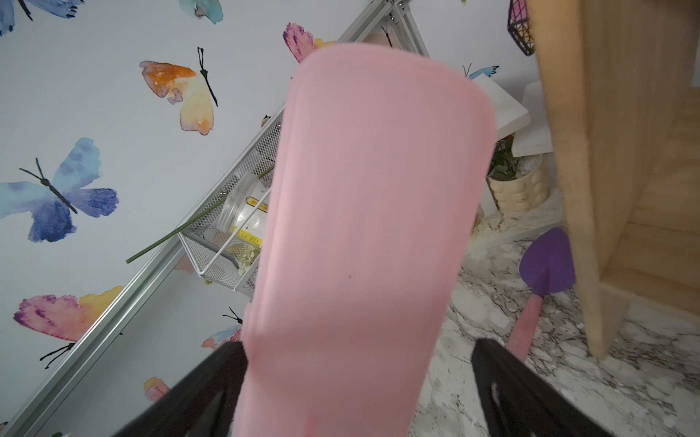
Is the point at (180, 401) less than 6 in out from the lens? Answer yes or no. yes
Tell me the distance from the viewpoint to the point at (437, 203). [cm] about 8.7 cm
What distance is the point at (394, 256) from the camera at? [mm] about 90 mm
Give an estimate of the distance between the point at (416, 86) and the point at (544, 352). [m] about 0.429 m
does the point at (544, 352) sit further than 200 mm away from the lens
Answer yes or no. yes
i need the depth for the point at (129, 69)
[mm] about 351 mm
